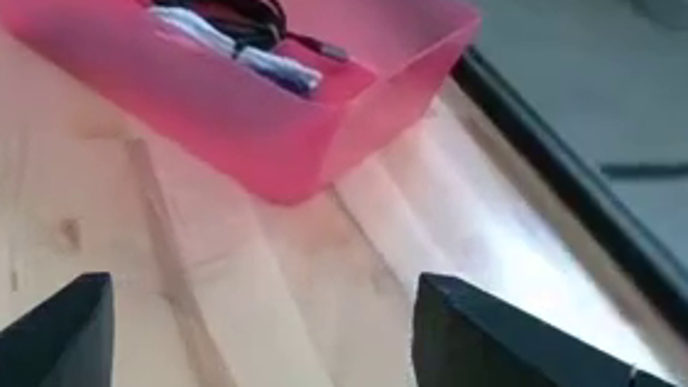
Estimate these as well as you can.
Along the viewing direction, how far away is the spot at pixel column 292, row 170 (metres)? Close to 0.384 metres.
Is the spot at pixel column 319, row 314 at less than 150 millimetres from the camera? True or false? false
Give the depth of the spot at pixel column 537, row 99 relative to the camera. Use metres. That's 2.471 metres.
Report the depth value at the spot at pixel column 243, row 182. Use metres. About 0.405 metres from the camera.
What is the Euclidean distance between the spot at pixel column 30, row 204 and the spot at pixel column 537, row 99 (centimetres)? I'd say 224.9 centimetres.
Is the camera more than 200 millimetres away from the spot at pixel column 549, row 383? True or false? false
